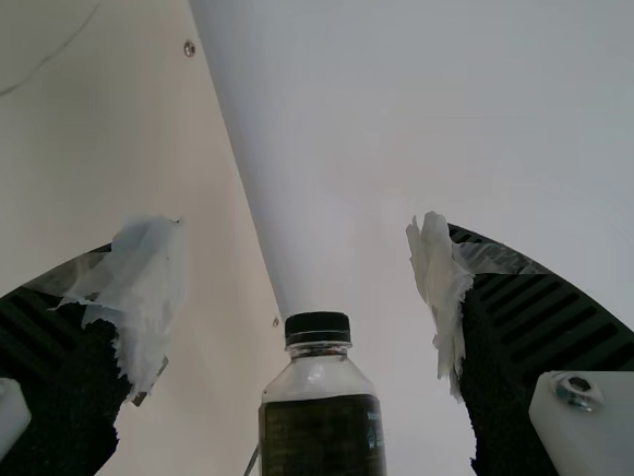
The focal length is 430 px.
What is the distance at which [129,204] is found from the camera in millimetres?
359

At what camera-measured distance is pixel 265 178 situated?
555 millimetres

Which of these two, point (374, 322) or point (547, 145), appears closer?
point (547, 145)

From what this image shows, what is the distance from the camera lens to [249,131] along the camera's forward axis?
1.679 ft

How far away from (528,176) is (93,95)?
1.292 ft

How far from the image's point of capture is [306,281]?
67.6cm

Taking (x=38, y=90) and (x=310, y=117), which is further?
(x=310, y=117)

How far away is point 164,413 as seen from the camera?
18.28 inches

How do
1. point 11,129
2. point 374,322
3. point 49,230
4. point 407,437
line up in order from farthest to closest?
1. point 407,437
2. point 374,322
3. point 49,230
4. point 11,129

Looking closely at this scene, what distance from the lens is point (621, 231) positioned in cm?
42.2

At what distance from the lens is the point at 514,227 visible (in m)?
0.47

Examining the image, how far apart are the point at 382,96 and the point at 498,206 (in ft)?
0.57

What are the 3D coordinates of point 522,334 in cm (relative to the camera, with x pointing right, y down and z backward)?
(4.0, 1.9, -8.2)

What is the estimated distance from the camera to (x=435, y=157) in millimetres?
445

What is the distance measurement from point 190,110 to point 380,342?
18.91 inches

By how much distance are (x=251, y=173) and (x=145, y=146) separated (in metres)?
0.20

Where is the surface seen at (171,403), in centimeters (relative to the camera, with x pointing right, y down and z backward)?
(-15.9, 18.1, -47.3)

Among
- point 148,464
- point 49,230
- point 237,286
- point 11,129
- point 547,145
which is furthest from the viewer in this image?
point 237,286

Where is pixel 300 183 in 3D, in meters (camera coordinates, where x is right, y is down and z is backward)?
(-0.021, -0.069, -0.541)

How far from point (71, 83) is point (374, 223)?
360mm

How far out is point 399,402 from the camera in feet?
2.67

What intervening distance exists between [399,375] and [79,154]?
62.3cm
